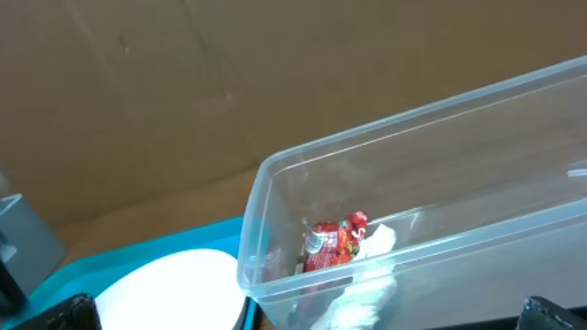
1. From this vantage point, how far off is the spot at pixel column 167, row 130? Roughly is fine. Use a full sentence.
From the viewpoint of this photo, the spot at pixel column 167, row 130 is 64 centimeters away.
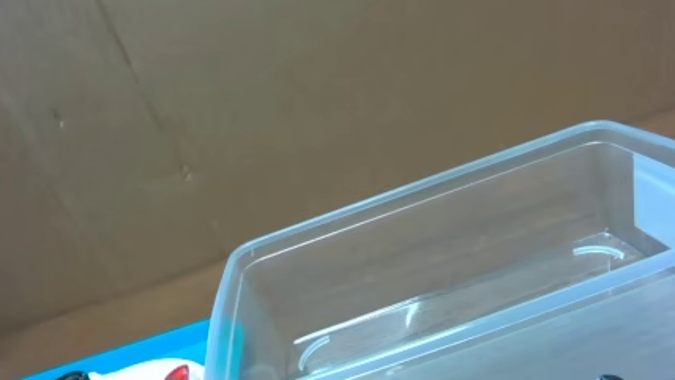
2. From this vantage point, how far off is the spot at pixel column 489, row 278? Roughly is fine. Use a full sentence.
From the viewpoint of this photo, the spot at pixel column 489, row 278 is 44 centimeters away.
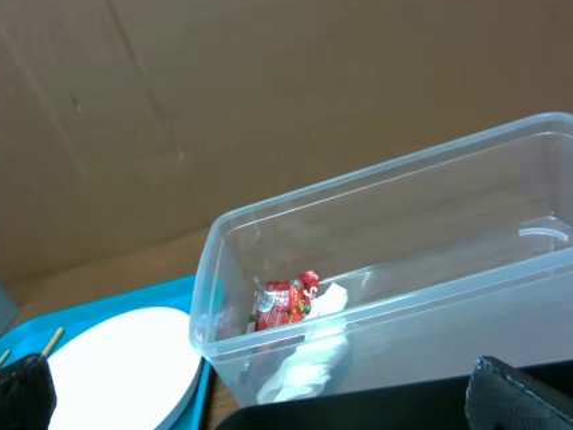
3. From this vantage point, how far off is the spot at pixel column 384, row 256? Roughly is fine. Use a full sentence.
From the viewpoint of this photo, the spot at pixel column 384, row 256 is 44 centimeters away.
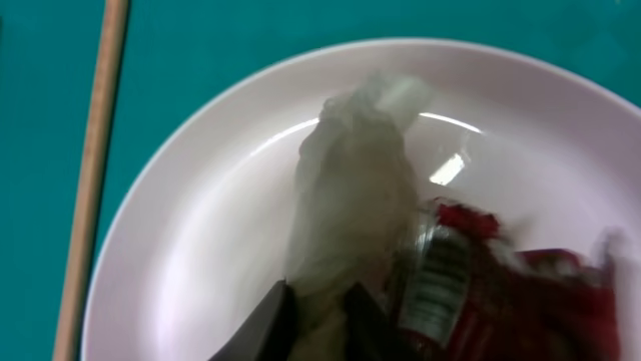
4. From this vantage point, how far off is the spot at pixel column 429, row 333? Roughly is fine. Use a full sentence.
From the viewpoint of this photo, the spot at pixel column 429, row 333 is 9 centimeters away.
